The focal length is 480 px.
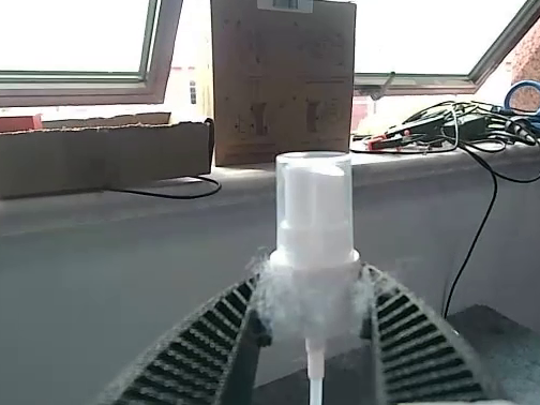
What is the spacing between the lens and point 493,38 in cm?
125.3

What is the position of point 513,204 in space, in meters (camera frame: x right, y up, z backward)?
(0.388, -0.003, -0.755)

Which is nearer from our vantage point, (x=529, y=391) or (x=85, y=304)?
(x=85, y=304)

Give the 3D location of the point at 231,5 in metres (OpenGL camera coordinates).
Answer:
(-0.038, 0.198, -0.494)

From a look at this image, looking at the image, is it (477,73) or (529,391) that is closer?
(529,391)

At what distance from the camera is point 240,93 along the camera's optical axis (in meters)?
0.524

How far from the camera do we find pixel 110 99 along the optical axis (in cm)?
84.3

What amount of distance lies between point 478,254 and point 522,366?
188mm

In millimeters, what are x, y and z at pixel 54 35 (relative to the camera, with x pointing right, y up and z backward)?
(-332, 257, -769)

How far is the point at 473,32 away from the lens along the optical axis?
1206 millimetres

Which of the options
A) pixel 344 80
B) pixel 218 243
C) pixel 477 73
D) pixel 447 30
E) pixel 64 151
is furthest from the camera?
pixel 477 73

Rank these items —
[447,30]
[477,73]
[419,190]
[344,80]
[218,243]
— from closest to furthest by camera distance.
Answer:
[218,243]
[344,80]
[419,190]
[447,30]
[477,73]

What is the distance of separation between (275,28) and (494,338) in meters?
0.516

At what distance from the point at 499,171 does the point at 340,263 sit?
674 mm

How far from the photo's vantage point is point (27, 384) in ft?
1.487

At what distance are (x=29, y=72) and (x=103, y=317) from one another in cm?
48.4

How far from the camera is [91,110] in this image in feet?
2.752

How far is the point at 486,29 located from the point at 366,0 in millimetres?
410

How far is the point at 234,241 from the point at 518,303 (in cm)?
56.1

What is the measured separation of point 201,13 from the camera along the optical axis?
1.664 ft

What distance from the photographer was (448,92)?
4.189 feet

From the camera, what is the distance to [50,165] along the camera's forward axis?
400 mm

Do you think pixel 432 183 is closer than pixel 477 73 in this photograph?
Yes
